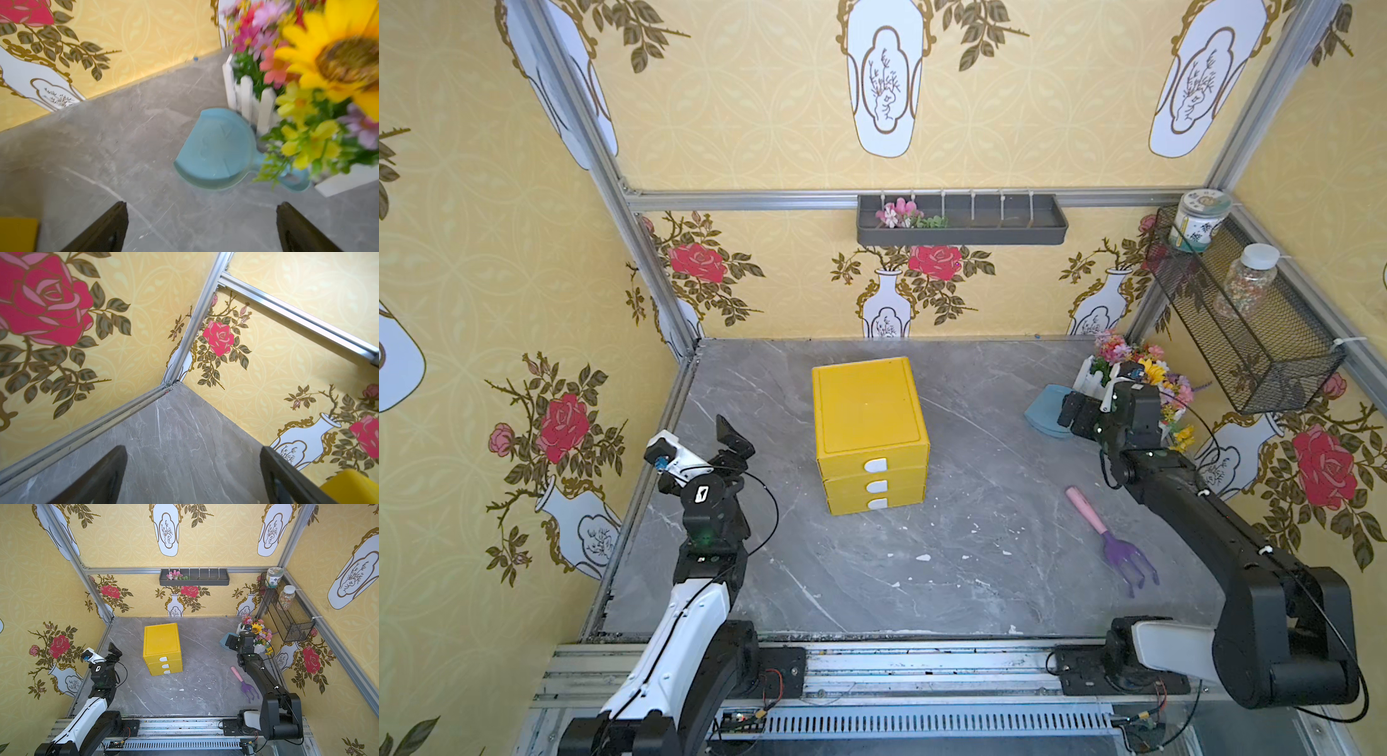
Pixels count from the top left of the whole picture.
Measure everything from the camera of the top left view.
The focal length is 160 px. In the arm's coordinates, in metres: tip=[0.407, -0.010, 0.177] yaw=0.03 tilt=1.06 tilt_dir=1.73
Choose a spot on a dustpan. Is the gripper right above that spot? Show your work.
Dustpan: pixel (215, 149)
Spot straight below the gripper: (225, 223)
Error right in the image ≈ -0.008 m
Error up in the image ≈ 0.110 m
Image right, in the arm's axes = (cos(yaw), sin(yaw)) = (cos(0.03), sin(0.03)) = (1.000, 0.030)
Image up, in the arm's axes = (-sin(yaw), cos(yaw)) = (-0.030, 1.000)
Move = error right * image right + error up * image up = -0.008 * (1.000, 0.030) + 0.110 * (-0.030, 1.000) = (-0.011, 0.110) m
Target = tip + move = (0.407, -0.010) + (-0.011, 0.110) = (0.396, 0.100) m
Distance to move = sqrt((-0.011)^2 + 0.110^2) = 0.111 m
Lined up (within 0.02 m)? 0.111 >= 0.02, so no
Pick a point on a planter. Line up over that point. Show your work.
Planter: pixel (249, 95)
Spot straight below the gripper: (225, 223)
Error right in the image ≈ 0.057 m
Error up in the image ≈ 0.147 m
Image right, in the arm's axes = (cos(yaw), sin(yaw)) = (cos(0.03), sin(0.03)) = (1.000, 0.030)
Image up, in the arm's axes = (-sin(yaw), cos(yaw)) = (-0.030, 1.000)
Move = error right * image right + error up * image up = 0.057 * (1.000, 0.030) + 0.147 * (-0.030, 1.000) = (0.053, 0.149) m
Target = tip + move = (0.407, -0.010) + (0.053, 0.149) = (0.460, 0.139) m
Distance to move = sqrt(0.053^2 + 0.149^2) = 0.158 m
Lined up already (within 0.02 m)? 0.158 >= 0.02, so no
